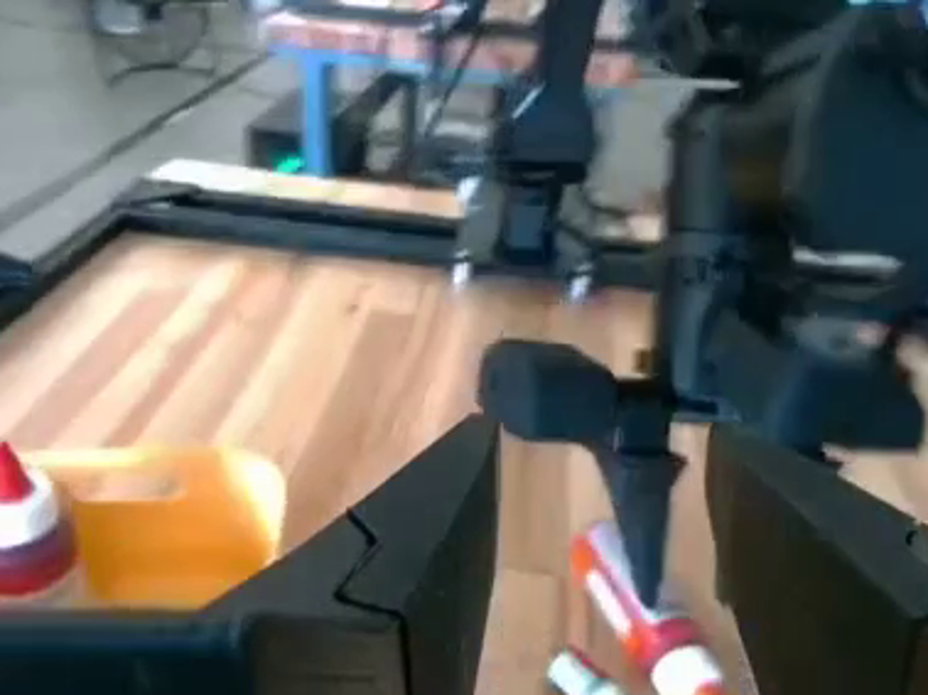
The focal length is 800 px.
Determine whether the red-capped bottle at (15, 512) lies to the right or left of the gripper in image coordinates.
Left
Compared with the red-capped bottle, is the orange tray at (180, 509) on the right or the left in the picture?
Right
